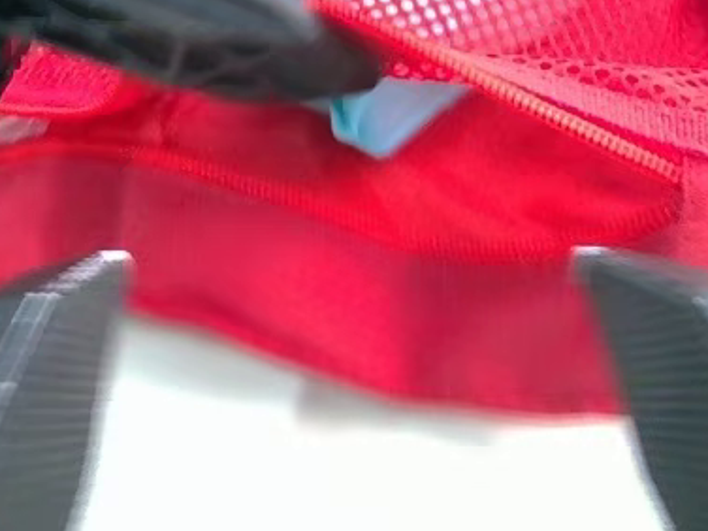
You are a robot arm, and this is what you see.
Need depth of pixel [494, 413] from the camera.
16.1 centimeters
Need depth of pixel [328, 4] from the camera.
14.5 centimeters
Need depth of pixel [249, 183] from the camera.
18.8 centimeters
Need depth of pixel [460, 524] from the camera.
14.9 centimeters
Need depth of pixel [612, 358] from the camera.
9.9 centimeters
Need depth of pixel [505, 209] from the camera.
18.2 centimeters
